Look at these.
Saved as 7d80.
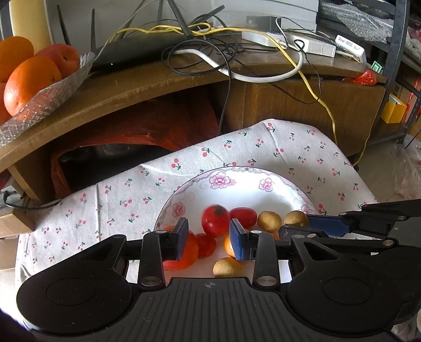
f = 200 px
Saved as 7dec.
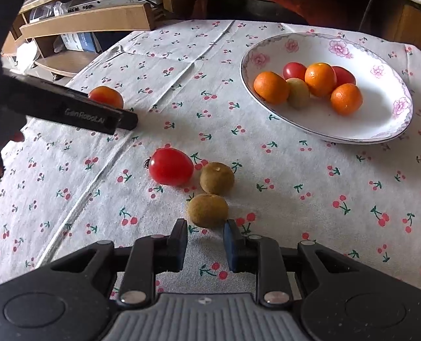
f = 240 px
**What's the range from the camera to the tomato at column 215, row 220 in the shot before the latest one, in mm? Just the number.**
204

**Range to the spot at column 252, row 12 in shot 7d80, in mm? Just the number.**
423

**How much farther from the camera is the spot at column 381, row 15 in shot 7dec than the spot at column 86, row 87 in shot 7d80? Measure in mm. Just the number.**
111

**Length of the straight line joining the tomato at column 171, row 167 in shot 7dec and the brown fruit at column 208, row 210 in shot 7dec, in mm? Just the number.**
54

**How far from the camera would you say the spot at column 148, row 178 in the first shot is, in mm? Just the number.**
285

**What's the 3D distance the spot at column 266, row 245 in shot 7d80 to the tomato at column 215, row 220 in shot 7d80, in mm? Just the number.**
118

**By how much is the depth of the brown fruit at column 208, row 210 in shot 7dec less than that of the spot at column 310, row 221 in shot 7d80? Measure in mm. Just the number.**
31

